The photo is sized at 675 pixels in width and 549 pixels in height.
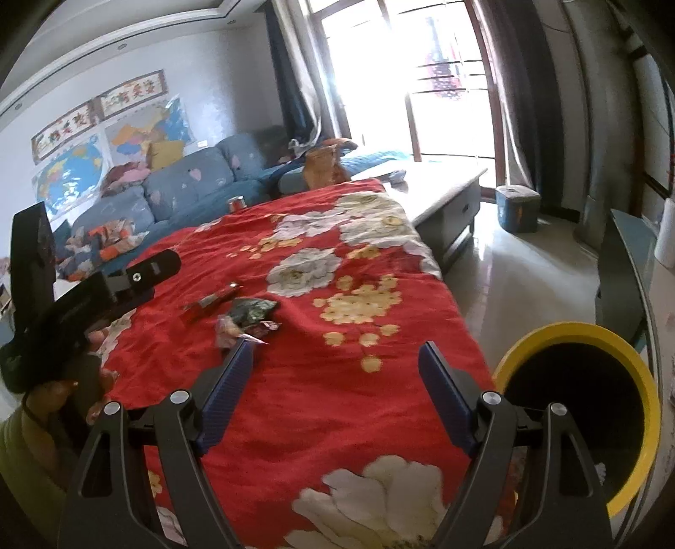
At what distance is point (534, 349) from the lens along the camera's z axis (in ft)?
0.77

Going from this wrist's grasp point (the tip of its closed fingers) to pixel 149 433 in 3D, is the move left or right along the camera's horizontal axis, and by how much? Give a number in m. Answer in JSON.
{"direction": "left", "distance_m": 0.061}

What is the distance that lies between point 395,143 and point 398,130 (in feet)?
0.48

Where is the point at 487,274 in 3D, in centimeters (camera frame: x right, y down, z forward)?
(74.5, -2.1, 111.8)

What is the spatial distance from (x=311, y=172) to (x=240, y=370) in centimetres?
103.2

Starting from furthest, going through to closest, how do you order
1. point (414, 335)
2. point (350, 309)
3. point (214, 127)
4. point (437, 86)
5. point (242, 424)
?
point (214, 127) > point (437, 86) > point (350, 309) > point (414, 335) > point (242, 424)

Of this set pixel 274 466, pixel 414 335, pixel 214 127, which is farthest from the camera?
pixel 214 127

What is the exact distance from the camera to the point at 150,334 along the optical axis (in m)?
0.30

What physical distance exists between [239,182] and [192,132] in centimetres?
107.1

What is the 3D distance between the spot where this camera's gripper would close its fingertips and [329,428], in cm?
8.0

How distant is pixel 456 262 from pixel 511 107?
1.11 m

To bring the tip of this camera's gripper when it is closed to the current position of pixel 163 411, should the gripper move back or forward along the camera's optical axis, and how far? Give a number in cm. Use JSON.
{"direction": "back", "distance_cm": 6.8}

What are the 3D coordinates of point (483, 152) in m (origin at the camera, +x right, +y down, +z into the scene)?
(1.252, -1.065, 1.736)

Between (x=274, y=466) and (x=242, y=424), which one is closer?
(x=274, y=466)

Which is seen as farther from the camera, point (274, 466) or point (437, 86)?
point (437, 86)

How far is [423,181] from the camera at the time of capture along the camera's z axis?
1137 millimetres

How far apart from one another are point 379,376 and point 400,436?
2.26 inches

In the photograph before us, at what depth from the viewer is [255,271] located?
15.48 inches

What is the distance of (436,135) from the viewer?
1949 mm

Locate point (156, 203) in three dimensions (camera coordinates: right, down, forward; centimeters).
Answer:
(-171.6, -71.7, 197.8)

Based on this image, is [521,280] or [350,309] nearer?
[350,309]

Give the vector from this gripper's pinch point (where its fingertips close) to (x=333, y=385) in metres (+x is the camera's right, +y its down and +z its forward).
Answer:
(-0.002, 0.051, 0.070)

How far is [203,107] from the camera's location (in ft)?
7.46

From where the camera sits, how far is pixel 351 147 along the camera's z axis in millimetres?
2231

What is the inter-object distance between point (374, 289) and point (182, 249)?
581mm

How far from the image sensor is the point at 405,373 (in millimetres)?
190

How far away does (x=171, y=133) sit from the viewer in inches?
83.09
